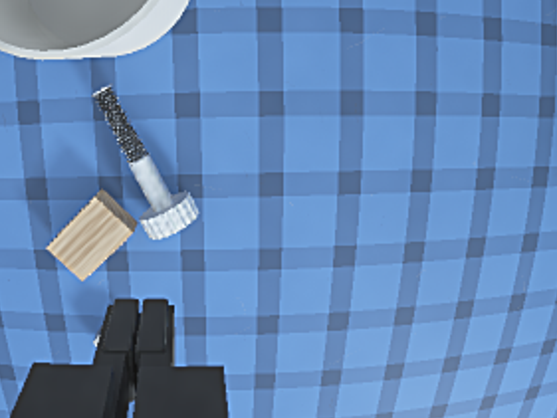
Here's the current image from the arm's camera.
**Depth to the block seen at (92,234), please. No need to be exact.**
About 0.24m.

**Range to the bolt seen at (149,179)? No need to be exact.**
About 0.23m.

**The spot at pixel (423,197) and the block seen at (92,234): distance? No need to be exact.**
About 0.18m.

**What is the depth value of the spot at pixel (191,173)? No need to be exact.**
About 0.25m.

**Depth reading at the spot at pixel (302,173)? No need to be exact.**
About 0.26m.

**Find the depth of the spot at pixel (385,288). No need to be exact.**
About 0.29m.

